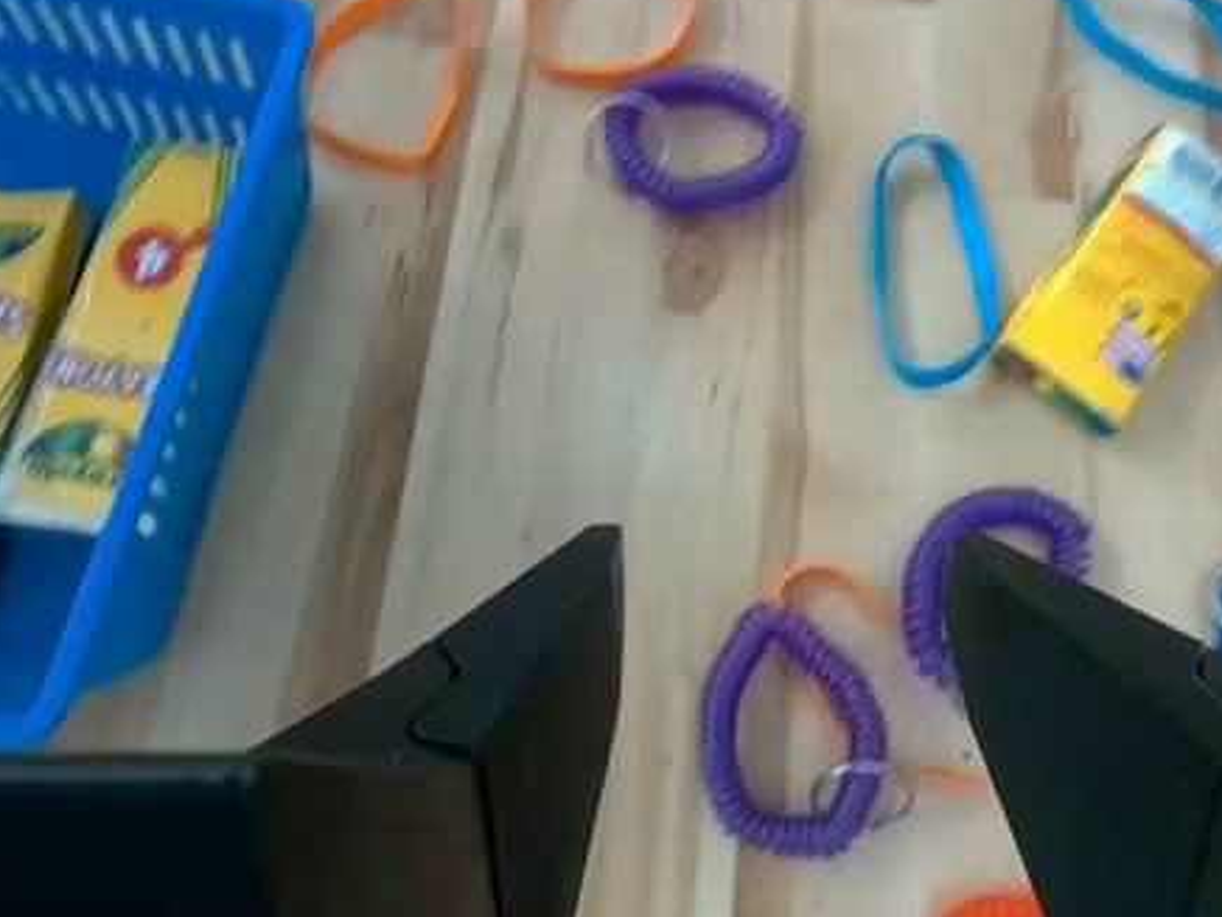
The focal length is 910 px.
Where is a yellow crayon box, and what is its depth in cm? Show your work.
Position in the image: (1097, 323)
Endpoints: (1075, 239), (1190, 315)
Apparent size = √((1190 - 1075)² + (315 - 239)²) = 138 px
Real size ≈ 3.7 cm
Distance from the camera = focal length × real size / apparent size = 910 × 3.7 / 138 = 24.4 cm
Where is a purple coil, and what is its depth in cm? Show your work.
Position in the image: (685, 85)
Endpoints: (606, 140), (802, 140)
Apparent size = 802 - 606 = 196 px
Real size ≈ 5.5 cm
Distance from the camera = focal length × real size / apparent size = 910 × 5.5 / 196 = 25.5 cm
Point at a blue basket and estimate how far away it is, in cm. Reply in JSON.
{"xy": [7, 54], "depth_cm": 21.3}
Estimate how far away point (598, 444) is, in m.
0.230
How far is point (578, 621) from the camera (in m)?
0.081
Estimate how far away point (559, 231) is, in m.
0.246
